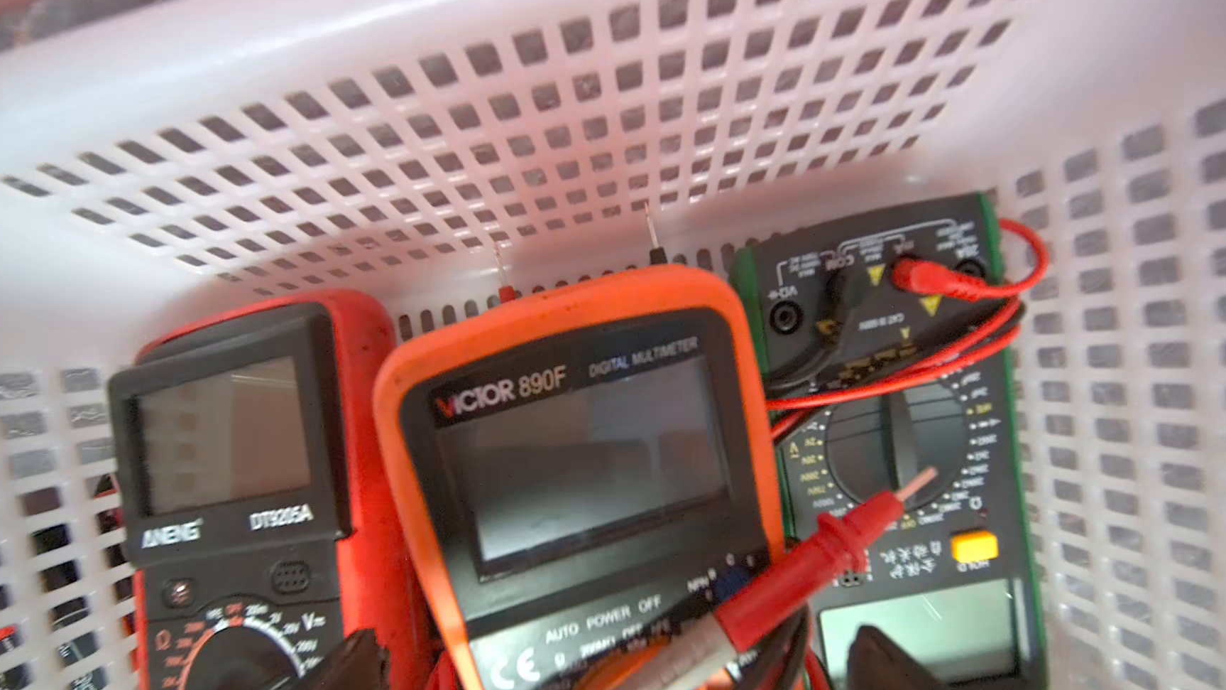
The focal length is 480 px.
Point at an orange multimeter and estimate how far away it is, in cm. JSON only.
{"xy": [576, 443], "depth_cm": 10.3}
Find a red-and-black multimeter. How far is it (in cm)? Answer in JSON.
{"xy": [268, 556], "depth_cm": 13.0}
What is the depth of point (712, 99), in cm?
13.0
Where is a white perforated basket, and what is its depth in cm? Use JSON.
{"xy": [297, 130], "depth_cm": 11.4}
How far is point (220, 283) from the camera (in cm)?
16.9
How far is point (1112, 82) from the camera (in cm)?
12.7
